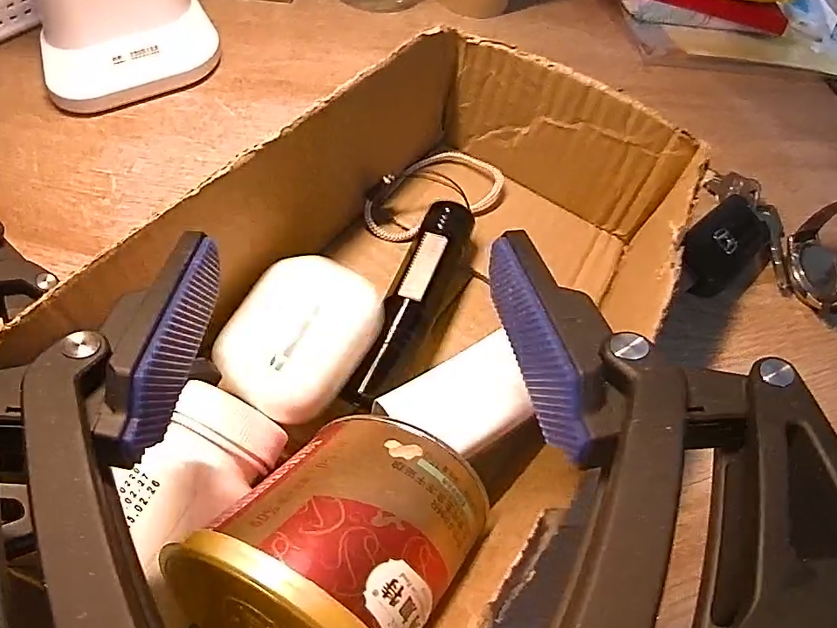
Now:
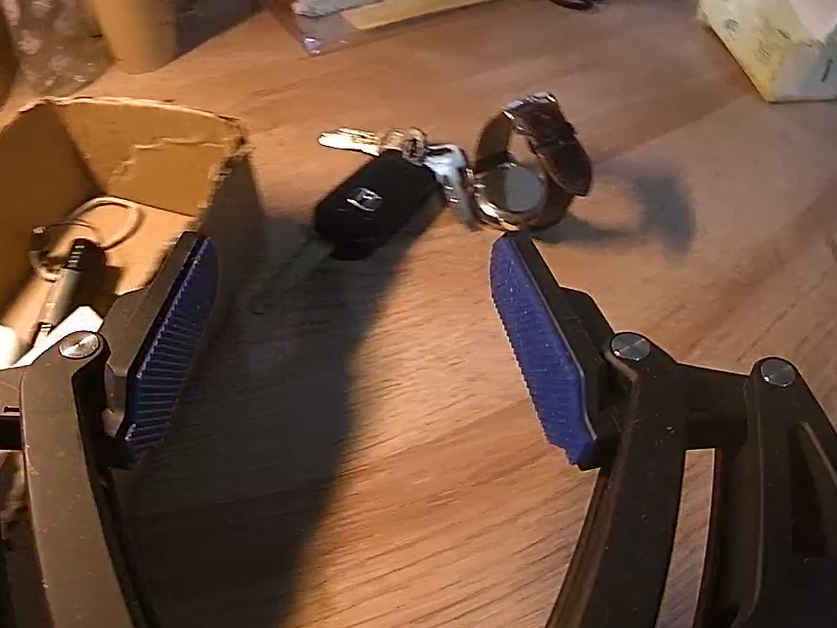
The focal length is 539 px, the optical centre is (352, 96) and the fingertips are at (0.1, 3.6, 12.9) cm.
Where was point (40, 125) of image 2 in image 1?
[434, 55]
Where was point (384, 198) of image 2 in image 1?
[738, 244]
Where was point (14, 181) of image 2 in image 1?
[385, 111]
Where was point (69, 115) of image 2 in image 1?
[470, 56]
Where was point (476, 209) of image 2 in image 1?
[790, 276]
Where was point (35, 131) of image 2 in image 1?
[427, 60]
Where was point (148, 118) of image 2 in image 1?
[584, 97]
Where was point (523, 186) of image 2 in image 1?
[817, 265]
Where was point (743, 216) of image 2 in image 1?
out of view
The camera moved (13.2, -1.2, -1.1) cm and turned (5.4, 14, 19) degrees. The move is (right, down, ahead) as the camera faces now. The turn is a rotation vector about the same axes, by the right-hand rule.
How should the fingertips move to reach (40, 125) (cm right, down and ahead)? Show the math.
In image 1: (434, 55)
Lens distortion: too large to triangulate
Depth by eye ≈ 23.9 cm
Right of the camera ≈ -15.8 cm
Down from the camera ≈ 1.4 cm
From the fingertips = (right, down, depth) - fingertips = (-15.8, 1.4, 23.9) - (0.1, 3.6, 12.9) = (-15.9, -2.2, 11.0) cm
Between the fingers? no
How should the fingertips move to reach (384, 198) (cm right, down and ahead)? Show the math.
In image 1: (738, 244)
Lens distortion: too large to triangulate
Depth by eye ≈ 24.8 cm
Right of the camera = (x - centre x) * depth / focal length = (384 - 352) * 24.8 / 539 = 1.5 cm
Down from the camera = (y - centre y) * depth / focal length = (198 - 96) * 24.8 / 539 = 4.7 cm
From the fingertips = (right, down, depth) - fingertips = (1.5, 4.7, 24.8) - (0.1, 3.6, 12.9) = (1.4, 1.1, 11.9) cm
Between the fingers? no
